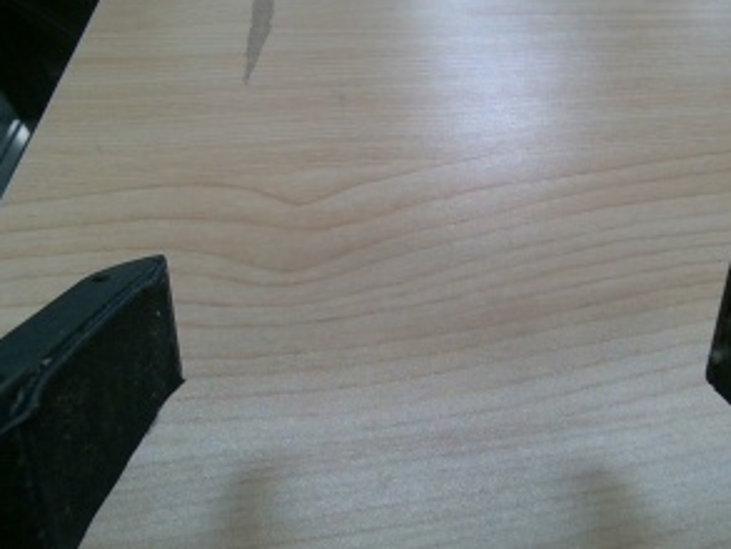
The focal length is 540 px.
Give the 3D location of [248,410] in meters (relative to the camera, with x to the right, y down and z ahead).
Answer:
(-0.029, 0.034, 0.136)

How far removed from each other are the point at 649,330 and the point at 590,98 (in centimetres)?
10.6

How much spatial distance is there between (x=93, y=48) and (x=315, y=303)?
0.178 metres

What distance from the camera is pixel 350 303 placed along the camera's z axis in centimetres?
15.4

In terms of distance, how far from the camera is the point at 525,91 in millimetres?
212

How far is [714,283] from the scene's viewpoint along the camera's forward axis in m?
0.151

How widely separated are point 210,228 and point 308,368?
0.061 m

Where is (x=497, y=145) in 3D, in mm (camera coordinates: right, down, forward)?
(48, -46, 192)

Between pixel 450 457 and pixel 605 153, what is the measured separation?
0.405 ft

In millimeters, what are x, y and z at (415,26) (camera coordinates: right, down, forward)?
(23, -114, 246)

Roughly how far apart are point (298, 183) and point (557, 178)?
0.088 meters

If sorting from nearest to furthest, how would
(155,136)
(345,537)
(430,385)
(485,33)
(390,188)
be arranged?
(345,537), (430,385), (390,188), (155,136), (485,33)

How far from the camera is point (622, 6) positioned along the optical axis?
0.249m

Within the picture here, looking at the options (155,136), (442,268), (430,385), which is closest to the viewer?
(430,385)

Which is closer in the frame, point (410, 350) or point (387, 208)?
point (410, 350)

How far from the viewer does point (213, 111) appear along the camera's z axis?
0.211 metres

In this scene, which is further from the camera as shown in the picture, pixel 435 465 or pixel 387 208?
pixel 387 208

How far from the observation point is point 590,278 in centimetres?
15.4

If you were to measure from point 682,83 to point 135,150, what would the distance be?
21.2 centimetres

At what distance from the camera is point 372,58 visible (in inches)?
9.09

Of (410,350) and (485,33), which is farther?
(485,33)

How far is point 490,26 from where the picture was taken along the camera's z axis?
9.58 inches

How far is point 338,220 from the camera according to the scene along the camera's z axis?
0.173 meters
